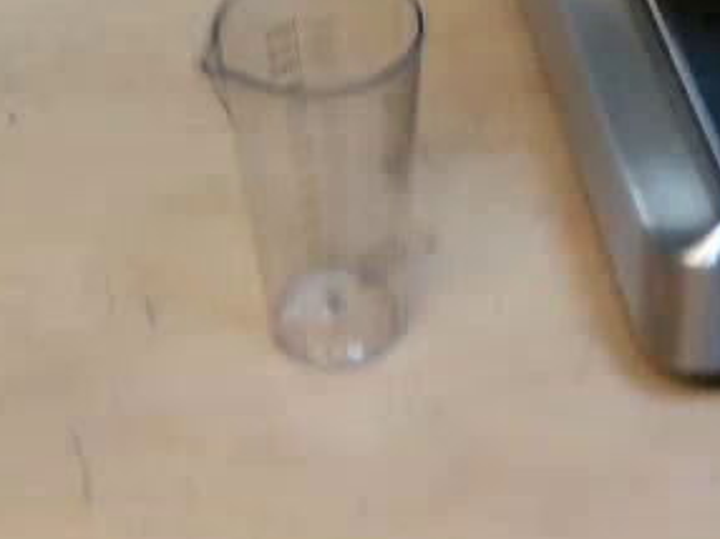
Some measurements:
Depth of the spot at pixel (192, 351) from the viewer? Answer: About 0.447 meters.
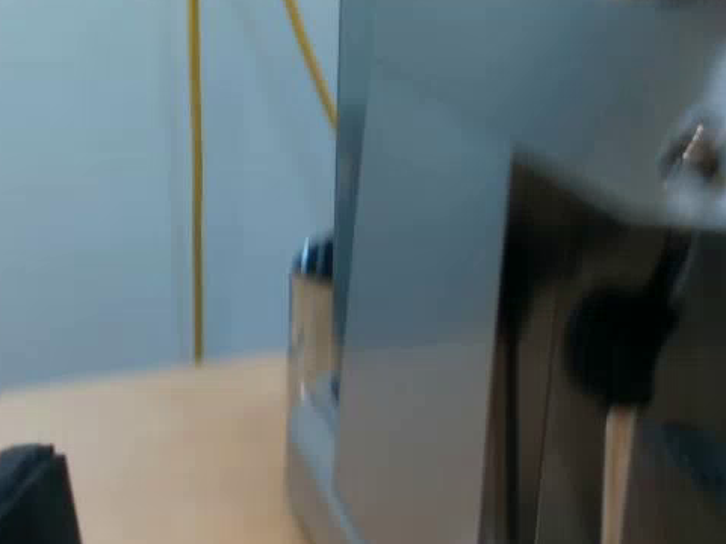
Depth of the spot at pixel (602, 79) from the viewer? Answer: About 0.187 meters.
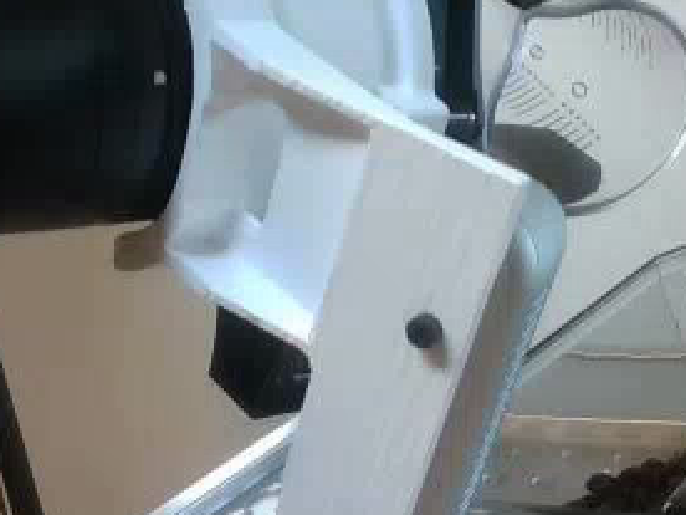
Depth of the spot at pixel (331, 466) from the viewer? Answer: About 0.257 meters.
